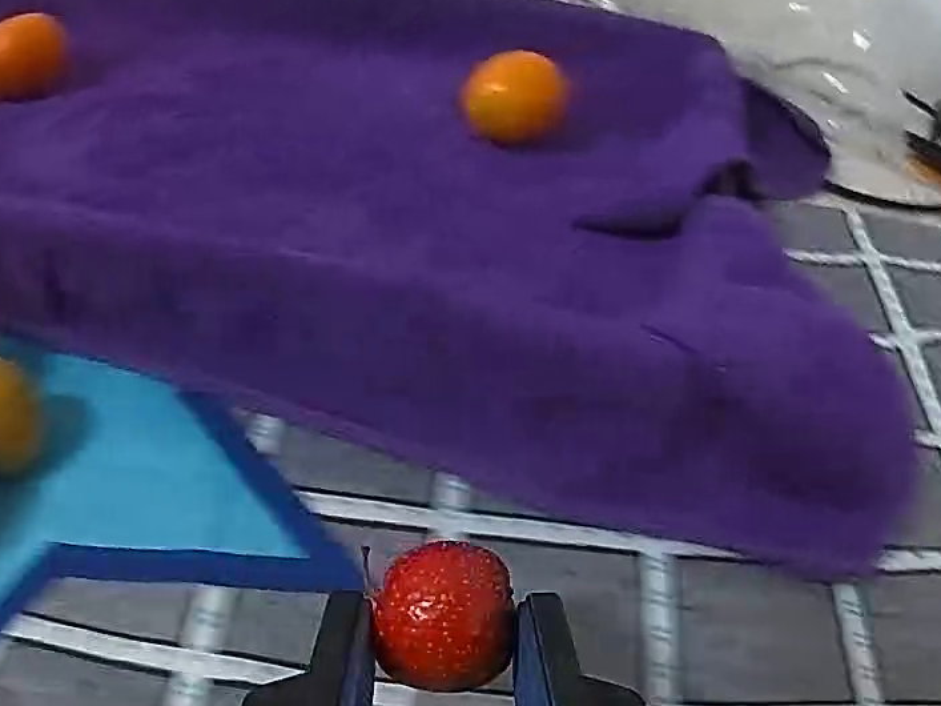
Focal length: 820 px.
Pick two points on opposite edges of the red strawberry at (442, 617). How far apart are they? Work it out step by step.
True span ~ 2.3 cm
Endpoints: (442, 540), (442, 693)
Span in the image = 693 - 540 = 153 px
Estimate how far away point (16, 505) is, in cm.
16.0
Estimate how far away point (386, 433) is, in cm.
17.4
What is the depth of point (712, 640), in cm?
14.8
